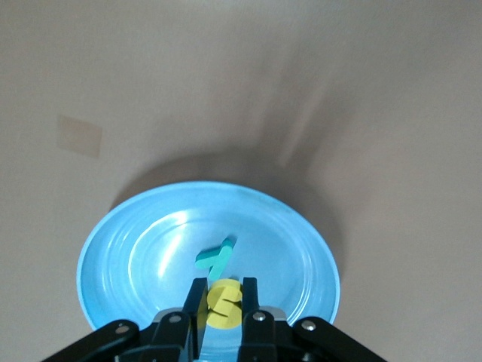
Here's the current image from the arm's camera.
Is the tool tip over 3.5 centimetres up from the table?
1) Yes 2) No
1)

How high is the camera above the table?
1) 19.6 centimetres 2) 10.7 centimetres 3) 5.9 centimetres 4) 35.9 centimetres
1)

